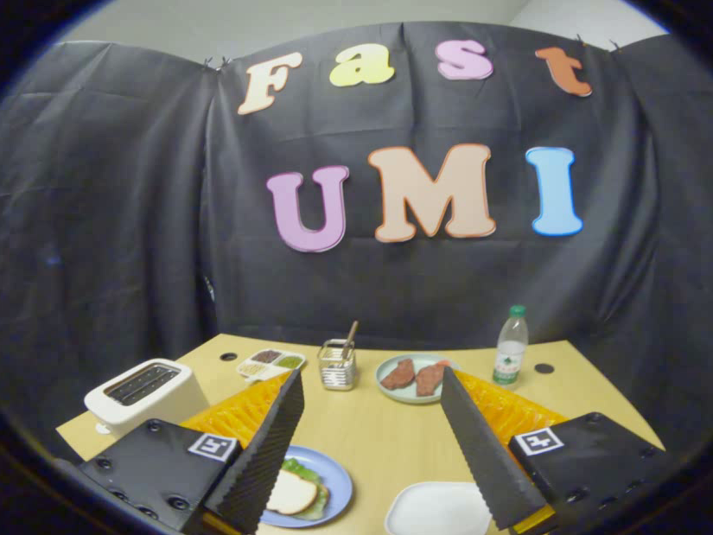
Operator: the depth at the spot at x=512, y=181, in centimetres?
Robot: 72.5 centimetres
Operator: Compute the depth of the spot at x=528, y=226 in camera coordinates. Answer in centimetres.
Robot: 73.7 centimetres
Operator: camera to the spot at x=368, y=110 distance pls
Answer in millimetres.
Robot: 810 millimetres
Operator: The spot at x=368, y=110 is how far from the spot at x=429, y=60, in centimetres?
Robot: 32.2 centimetres
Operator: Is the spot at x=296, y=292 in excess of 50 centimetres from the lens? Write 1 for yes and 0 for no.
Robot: 1
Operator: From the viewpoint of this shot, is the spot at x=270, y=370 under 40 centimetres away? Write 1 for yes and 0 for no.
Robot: 0
